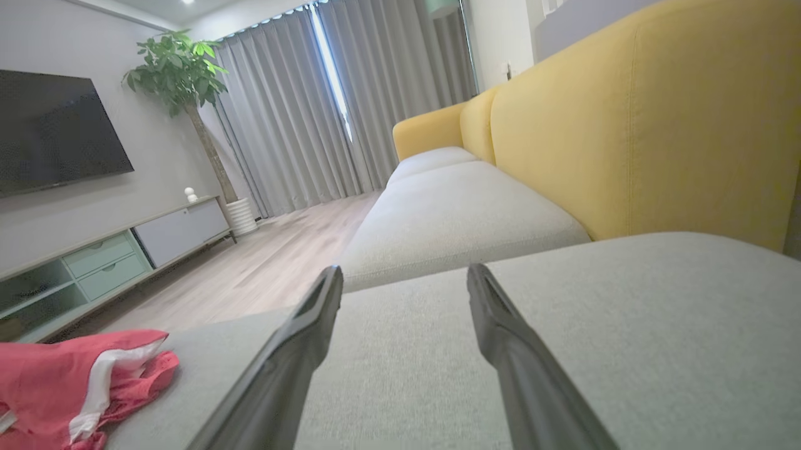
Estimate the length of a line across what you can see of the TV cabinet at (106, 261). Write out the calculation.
Real size ≈ 36.5 cm
Opposite edges: (97, 237), (119, 294)
Apparent size = √((119 − 97)² + (294 − 237)²) = 61 px
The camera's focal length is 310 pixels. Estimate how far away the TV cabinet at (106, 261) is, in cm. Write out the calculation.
Depth = focal length × real size / apparent size = 310 × 36.5 / 61 = 185.5 cm
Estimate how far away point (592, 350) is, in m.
0.252
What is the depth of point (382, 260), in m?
0.662
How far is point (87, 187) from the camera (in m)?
2.102
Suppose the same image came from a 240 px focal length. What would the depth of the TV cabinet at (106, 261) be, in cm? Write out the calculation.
Depth = focal length × real size / apparent size = 240 × 36.5 / 61 = 143.6 cm
